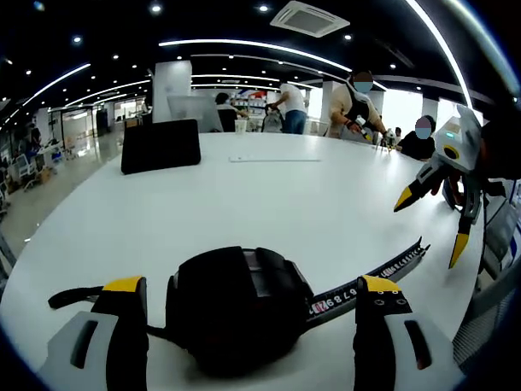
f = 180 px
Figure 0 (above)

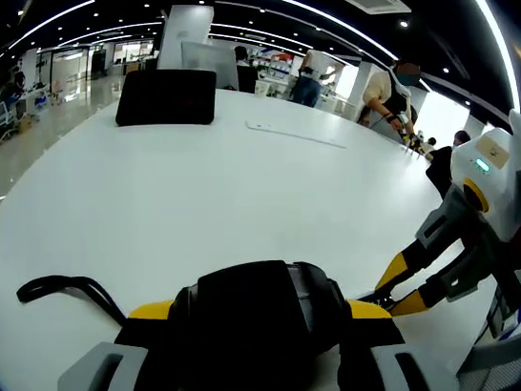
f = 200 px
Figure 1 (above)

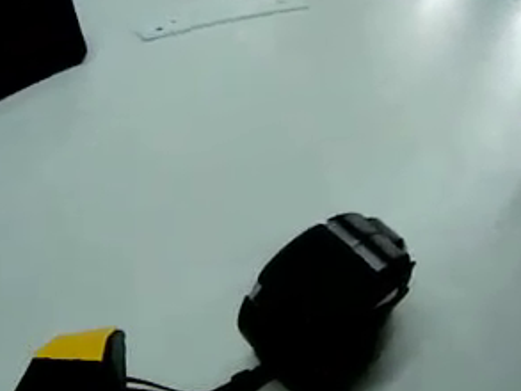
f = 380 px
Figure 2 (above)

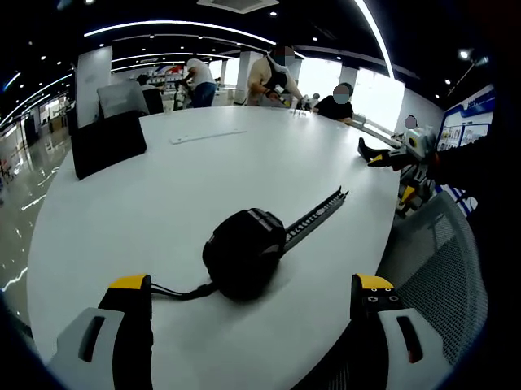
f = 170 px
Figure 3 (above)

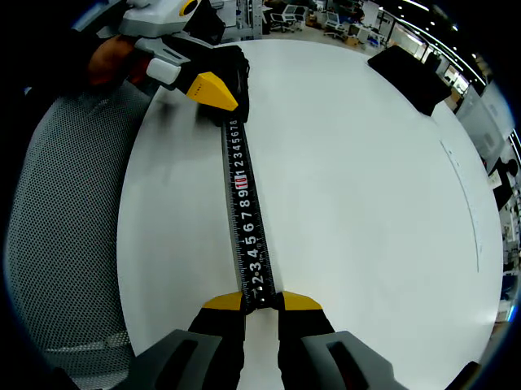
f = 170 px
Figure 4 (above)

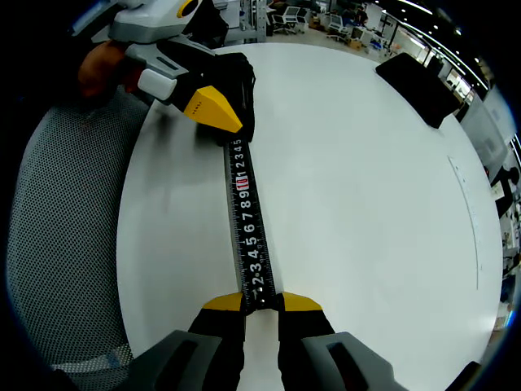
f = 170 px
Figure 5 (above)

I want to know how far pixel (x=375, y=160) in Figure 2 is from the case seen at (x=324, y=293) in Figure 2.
0.21 meters
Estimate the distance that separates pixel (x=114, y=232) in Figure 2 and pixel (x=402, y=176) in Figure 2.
0.24 meters
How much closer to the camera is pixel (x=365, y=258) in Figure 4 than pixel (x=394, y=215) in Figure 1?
0.18 meters
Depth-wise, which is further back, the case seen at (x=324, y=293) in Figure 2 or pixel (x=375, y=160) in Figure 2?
Pixel (x=375, y=160) in Figure 2
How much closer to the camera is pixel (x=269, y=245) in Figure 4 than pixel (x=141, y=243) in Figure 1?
0.02 meters
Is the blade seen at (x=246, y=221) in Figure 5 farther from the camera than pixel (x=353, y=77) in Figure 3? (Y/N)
N
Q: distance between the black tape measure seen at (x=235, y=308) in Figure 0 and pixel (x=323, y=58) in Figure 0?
5.17 meters
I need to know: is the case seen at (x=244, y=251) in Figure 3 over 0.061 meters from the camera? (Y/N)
Y
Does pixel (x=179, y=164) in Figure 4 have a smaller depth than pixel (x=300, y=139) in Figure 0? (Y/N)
Y
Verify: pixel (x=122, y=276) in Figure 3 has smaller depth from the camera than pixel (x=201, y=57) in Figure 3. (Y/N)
Y
